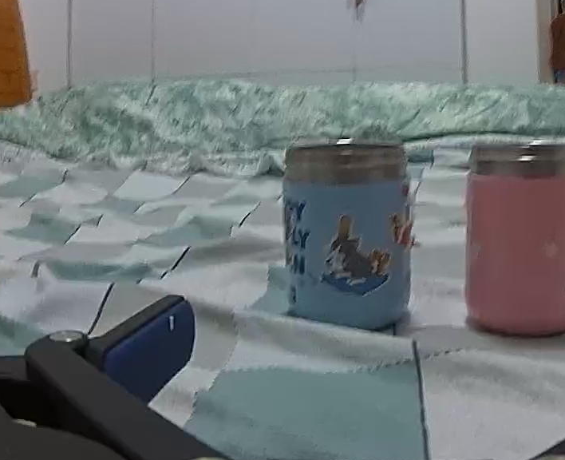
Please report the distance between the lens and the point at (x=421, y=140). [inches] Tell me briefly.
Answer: The point at (x=421, y=140) is at a depth of 44.2 inches.
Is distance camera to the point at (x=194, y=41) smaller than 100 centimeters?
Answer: No.
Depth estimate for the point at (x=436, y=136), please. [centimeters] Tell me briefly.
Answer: From the viewpoint of this photo, the point at (x=436, y=136) is 111.9 centimeters away.
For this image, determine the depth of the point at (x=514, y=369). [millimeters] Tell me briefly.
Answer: From the viewpoint of this photo, the point at (x=514, y=369) is 266 millimeters away.
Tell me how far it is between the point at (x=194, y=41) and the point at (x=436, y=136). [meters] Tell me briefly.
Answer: The distance of the point at (x=194, y=41) from the point at (x=436, y=136) is about 1.585 meters.
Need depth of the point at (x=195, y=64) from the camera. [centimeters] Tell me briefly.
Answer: The point at (x=195, y=64) lies at roughly 243.6 centimeters from the camera.
